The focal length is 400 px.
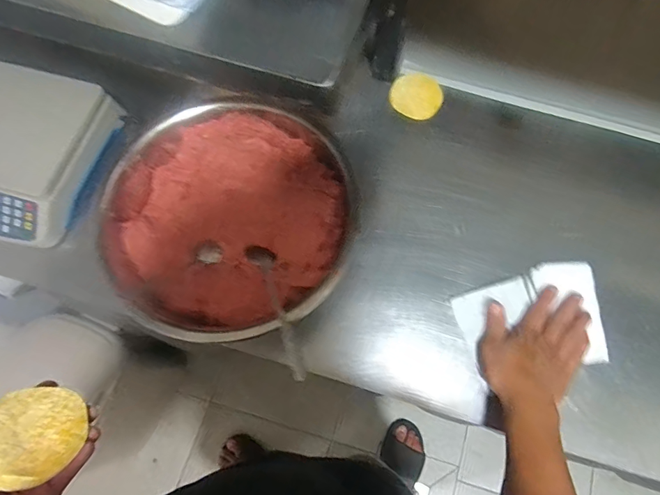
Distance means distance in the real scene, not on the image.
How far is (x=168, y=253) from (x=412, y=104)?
0.413 meters

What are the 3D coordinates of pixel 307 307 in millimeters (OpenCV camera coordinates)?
(-22, 63, 421)

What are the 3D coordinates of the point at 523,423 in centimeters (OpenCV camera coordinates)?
(21.1, 19.1, 41.4)

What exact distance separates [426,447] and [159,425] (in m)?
0.806

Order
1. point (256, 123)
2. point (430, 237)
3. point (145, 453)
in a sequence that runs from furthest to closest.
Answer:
point (145, 453)
point (430, 237)
point (256, 123)

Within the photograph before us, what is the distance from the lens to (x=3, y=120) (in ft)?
2.018

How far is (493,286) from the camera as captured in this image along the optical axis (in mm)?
521

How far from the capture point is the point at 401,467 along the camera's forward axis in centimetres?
116.9

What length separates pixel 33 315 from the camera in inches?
36.85

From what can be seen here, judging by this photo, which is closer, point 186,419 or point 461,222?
point 461,222

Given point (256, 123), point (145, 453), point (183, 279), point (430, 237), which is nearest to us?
point (183, 279)

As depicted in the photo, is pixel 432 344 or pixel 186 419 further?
pixel 186 419

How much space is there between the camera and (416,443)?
1.183 meters

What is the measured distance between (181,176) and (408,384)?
370 mm

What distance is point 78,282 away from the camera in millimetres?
976

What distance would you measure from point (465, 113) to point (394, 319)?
0.348m

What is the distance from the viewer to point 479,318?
0.513 metres

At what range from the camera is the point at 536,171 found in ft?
1.972

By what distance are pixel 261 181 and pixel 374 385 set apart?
0.939 feet

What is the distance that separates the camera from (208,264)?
45.3 cm

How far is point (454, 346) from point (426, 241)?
0.151 meters

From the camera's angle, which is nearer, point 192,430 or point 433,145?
point 433,145

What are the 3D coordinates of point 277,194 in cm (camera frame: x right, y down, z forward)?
(-5.6, -5.8, 44.8)
